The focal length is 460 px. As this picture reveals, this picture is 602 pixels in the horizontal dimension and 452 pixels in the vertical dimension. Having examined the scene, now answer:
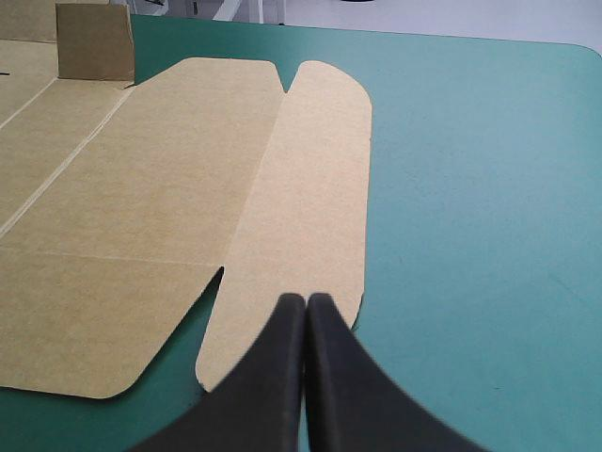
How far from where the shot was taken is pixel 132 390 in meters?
0.238

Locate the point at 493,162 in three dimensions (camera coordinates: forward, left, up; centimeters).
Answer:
(39.6, -16.4, 3.5)

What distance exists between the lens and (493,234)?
12.95 inches

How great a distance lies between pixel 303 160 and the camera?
39.0 centimetres

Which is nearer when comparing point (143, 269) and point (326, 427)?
point (326, 427)

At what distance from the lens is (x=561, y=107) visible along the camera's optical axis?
47.2cm

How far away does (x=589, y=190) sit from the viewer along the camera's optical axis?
371 mm

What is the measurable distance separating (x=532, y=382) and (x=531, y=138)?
0.252 m

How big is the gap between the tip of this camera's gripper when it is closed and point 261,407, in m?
0.053

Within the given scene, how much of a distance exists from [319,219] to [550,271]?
15.5 cm

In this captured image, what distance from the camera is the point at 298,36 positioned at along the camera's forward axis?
0.601m

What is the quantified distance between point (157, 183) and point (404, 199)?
0.631ft

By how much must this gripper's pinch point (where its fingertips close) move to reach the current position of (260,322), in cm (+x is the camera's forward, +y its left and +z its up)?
(14.4, 2.4, -3.6)

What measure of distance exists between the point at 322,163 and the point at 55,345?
231mm

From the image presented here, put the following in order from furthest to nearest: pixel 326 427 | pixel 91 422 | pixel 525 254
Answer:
pixel 525 254 > pixel 91 422 > pixel 326 427

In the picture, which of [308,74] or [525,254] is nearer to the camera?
[525,254]

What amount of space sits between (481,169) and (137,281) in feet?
0.917

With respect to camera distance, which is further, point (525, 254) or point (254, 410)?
point (525, 254)

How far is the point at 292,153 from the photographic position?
399 mm

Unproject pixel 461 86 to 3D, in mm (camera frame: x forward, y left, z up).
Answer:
(502, -174, 127)

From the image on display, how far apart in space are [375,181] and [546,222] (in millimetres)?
126

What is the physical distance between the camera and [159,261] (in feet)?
0.988

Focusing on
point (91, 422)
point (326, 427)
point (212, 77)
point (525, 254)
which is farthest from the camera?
point (212, 77)

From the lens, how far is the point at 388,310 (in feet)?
0.910

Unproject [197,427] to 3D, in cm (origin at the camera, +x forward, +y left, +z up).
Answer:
(6.4, 1.4, -3.0)

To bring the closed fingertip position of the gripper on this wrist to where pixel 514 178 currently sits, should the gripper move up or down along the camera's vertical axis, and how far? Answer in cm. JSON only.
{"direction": "up", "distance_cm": 5.3}

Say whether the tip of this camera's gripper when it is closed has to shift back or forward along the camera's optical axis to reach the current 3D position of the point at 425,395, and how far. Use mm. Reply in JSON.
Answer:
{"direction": "forward", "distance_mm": 117}
